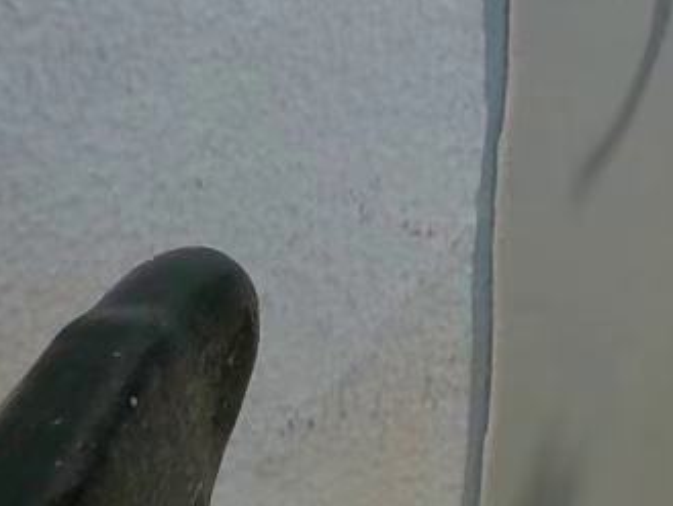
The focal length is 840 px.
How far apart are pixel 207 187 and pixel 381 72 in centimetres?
4.0

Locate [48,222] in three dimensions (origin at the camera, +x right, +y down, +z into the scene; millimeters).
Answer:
(-49, -5, 150)

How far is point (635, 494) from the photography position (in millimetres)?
225

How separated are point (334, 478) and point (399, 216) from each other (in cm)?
6.1

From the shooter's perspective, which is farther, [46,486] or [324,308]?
[324,308]

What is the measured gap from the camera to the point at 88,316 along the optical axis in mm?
83

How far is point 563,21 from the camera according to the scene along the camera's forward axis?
17.4 cm

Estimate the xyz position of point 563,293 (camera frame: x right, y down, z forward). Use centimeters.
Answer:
(5.5, 1.0, 19.5)

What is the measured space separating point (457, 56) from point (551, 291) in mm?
62

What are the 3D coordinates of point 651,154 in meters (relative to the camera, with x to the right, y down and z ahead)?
(0.076, -0.024, 0.192)

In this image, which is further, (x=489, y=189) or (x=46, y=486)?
(x=489, y=189)

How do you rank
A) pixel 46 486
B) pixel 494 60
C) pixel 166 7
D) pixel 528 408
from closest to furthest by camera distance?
pixel 46 486
pixel 166 7
pixel 494 60
pixel 528 408

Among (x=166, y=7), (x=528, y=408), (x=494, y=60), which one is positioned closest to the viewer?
(x=166, y=7)

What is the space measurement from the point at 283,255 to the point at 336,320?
1.9cm

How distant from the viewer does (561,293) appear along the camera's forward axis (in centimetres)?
19.5

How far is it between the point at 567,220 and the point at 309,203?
0.063 meters

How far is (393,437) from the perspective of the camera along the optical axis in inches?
7.51

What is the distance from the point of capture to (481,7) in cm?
16.7

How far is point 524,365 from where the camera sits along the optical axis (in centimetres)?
19.8

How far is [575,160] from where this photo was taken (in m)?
0.185

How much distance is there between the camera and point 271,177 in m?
0.163

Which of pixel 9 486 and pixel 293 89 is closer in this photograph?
pixel 9 486

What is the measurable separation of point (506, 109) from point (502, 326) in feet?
0.167
